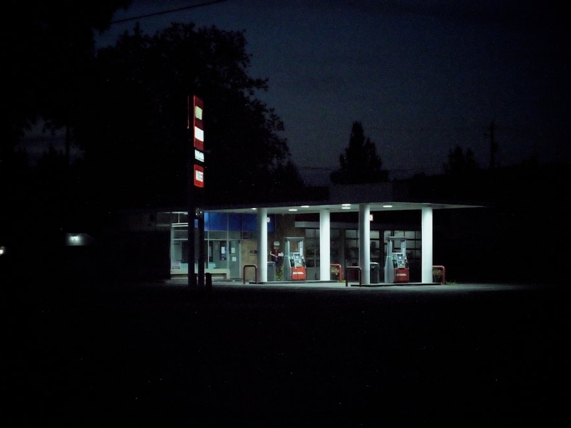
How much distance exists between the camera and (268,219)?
45002 millimetres

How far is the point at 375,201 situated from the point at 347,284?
5.04 m

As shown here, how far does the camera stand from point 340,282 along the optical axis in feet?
149

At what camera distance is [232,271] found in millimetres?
48945

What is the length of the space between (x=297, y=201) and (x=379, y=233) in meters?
15.9

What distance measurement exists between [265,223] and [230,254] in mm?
5638

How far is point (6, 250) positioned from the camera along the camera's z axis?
5598 cm

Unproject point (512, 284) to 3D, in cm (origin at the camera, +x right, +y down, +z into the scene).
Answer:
(1035, 324, 4160)

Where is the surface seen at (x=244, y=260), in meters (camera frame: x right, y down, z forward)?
(-2.22, 2.50, 49.16)

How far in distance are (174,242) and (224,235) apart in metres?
2.63

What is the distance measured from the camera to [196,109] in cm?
3379

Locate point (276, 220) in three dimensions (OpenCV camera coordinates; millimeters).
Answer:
(-490, 350, 49564)

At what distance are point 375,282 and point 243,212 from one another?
915 centimetres

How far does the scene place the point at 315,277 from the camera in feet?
156

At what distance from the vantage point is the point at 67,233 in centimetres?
4787

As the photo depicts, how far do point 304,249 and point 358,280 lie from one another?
6646 millimetres

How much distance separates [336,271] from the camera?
156 ft

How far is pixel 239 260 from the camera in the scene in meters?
49.0
